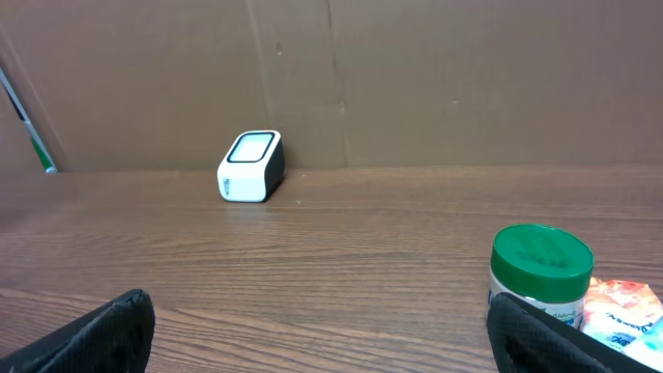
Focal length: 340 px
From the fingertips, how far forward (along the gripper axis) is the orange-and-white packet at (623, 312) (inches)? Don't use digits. Five inches.
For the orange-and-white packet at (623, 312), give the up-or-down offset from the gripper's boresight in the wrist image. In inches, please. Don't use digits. Five inches down.
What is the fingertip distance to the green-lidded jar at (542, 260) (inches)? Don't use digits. Eight inches.
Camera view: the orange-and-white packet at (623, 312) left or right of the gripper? Right.
